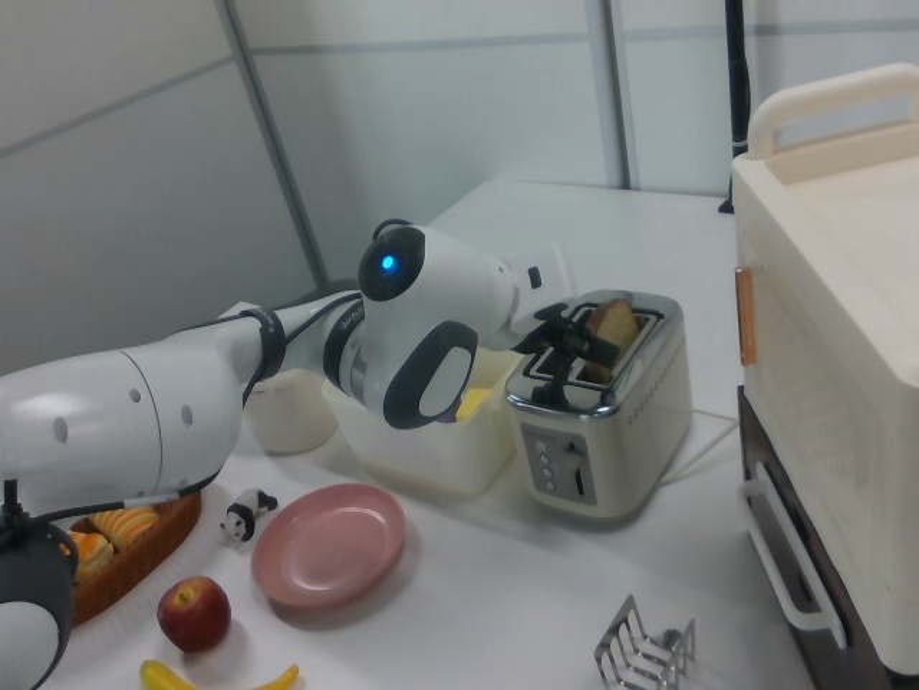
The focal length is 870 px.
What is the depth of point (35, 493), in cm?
54.7
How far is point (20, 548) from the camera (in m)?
0.515
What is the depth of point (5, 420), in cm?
54.1
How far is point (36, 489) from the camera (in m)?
0.548
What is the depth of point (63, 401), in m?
0.560
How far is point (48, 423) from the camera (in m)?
0.550
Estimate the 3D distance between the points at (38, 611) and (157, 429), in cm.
13.4
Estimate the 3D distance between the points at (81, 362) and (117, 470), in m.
0.078
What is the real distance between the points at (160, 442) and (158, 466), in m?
0.018
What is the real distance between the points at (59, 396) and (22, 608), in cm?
13.3
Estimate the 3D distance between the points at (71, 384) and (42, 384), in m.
0.017
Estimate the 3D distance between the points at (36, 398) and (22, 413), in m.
0.013
